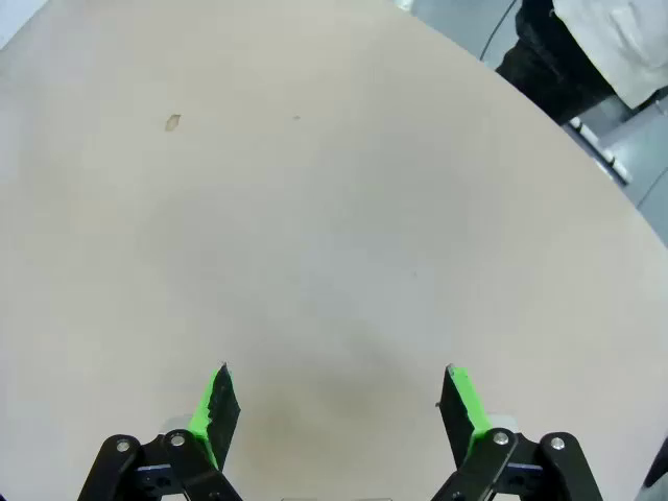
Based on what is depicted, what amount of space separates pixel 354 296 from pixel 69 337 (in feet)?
0.683

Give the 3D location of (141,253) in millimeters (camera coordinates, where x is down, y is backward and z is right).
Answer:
(-7, -239, -135)

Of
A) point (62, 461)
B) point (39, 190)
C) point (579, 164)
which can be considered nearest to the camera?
point (62, 461)

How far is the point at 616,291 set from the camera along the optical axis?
29.2 cm

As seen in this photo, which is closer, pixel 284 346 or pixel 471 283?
pixel 284 346

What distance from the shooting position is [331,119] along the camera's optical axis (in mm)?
278

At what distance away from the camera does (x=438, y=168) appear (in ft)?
0.930

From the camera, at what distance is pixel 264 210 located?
0.844ft

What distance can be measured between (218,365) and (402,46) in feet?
1.010

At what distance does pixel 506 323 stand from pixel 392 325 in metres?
0.093

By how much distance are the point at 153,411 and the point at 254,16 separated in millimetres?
336

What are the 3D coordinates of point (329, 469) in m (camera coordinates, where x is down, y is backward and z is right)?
(0.140, -0.230, -0.004)

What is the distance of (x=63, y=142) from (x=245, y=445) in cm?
27.6

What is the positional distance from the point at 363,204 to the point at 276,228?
0.065 meters

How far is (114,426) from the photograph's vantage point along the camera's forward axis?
0.213 meters

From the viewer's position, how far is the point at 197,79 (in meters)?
0.269

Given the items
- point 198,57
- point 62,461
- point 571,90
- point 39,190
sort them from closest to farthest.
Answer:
point 62,461
point 39,190
point 198,57
point 571,90

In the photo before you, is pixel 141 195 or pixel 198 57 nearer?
pixel 141 195

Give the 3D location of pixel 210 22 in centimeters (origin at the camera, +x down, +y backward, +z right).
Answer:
(-21.9, -28.2, -11.4)

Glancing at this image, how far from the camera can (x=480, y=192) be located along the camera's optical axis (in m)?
0.286

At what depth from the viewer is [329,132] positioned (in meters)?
0.276

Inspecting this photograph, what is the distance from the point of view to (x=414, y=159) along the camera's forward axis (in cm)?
28.2

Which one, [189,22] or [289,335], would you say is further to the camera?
[189,22]
